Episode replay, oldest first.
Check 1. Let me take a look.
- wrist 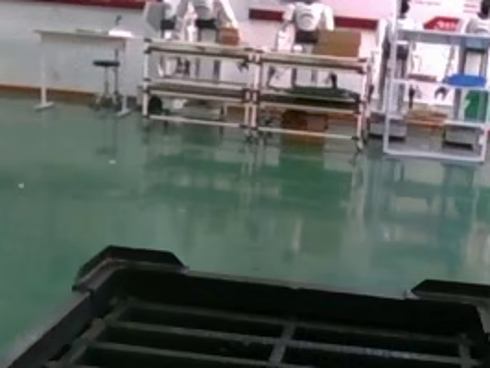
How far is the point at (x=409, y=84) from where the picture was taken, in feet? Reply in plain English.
It's roughly 21.4 feet from the lens.
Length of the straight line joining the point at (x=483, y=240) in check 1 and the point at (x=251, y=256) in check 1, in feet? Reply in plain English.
Approximately 4.6 feet.
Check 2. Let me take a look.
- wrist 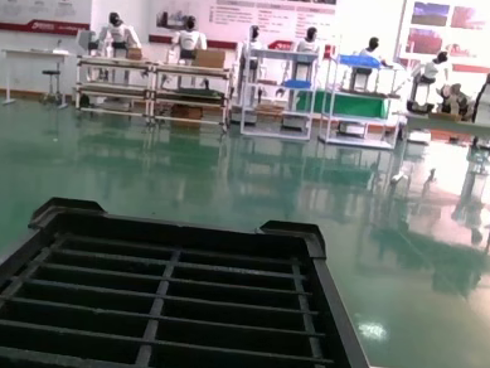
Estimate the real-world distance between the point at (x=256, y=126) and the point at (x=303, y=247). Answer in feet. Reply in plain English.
~20.4 feet
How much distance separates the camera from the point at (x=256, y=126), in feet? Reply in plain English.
Approximately 22.1 feet.
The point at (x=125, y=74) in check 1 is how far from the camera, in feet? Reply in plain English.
The depth is 23.3 feet.
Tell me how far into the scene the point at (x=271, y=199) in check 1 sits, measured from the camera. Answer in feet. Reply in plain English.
14.7 feet from the camera.
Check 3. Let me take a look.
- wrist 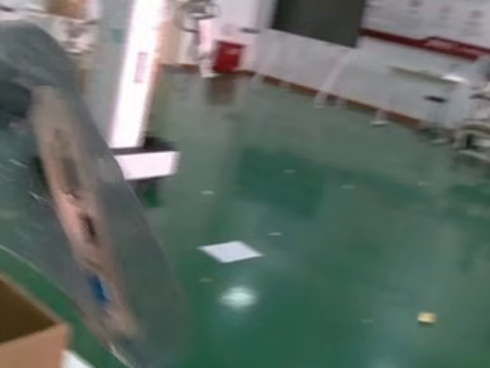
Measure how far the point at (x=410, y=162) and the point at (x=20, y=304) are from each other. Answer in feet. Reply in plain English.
Approximately 17.4 feet.
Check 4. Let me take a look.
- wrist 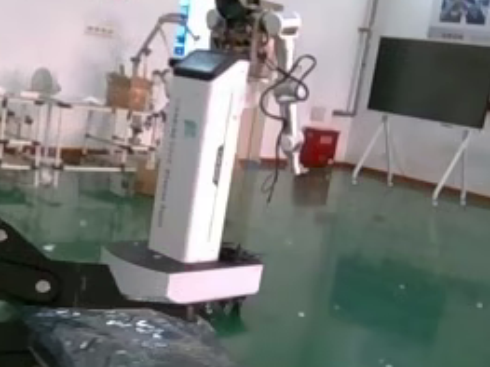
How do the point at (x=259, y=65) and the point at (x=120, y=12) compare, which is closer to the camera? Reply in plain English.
Closer: the point at (x=259, y=65)
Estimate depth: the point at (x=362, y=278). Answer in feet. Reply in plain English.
Estimated at 13.9 feet.
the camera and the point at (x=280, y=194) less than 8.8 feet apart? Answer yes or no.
no
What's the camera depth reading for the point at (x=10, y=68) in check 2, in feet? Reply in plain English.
Approximately 21.6 feet.
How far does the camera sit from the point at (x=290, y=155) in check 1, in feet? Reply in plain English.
The point at (x=290, y=155) in check 1 sits about 19.5 feet away.
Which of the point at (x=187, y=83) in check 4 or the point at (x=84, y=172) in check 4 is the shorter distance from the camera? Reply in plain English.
It's the point at (x=187, y=83) in check 4.
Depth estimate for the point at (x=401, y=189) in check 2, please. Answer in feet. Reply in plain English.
That's 15.4 feet.
